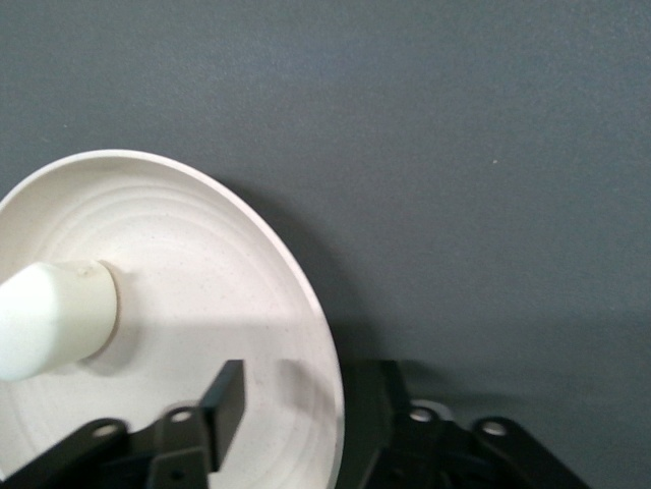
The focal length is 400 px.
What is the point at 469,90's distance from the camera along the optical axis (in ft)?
0.477

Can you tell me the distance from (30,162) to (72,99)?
4.1 centimetres

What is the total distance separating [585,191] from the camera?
0.456ft

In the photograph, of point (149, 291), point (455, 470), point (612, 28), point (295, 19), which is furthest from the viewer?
point (149, 291)

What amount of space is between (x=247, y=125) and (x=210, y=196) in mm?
35

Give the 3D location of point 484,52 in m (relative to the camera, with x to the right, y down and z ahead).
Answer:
(0.057, -0.071, 0.143)

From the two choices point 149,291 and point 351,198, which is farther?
point 149,291

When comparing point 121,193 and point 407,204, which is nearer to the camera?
point 407,204

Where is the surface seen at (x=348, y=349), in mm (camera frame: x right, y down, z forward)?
(9, 44, 166)

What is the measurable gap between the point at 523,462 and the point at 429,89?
12.5cm

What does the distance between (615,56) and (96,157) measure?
7.83 inches

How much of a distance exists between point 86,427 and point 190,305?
7.2cm

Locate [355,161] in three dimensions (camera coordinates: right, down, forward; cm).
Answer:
(1.1, -3.4, 15.8)

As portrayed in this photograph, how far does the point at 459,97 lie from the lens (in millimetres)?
147

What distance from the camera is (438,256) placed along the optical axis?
15.4cm

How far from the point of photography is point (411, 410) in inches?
4.69

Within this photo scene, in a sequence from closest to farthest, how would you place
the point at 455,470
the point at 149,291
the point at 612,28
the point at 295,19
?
1. the point at 455,470
2. the point at 612,28
3. the point at 295,19
4. the point at 149,291

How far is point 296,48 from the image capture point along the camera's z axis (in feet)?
0.525

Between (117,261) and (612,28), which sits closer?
(612,28)

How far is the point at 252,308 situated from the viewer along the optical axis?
16.8 centimetres

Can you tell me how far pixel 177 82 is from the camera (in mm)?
175

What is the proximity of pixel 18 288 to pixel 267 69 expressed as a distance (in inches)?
5.36

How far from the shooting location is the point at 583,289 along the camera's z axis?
0.142 metres
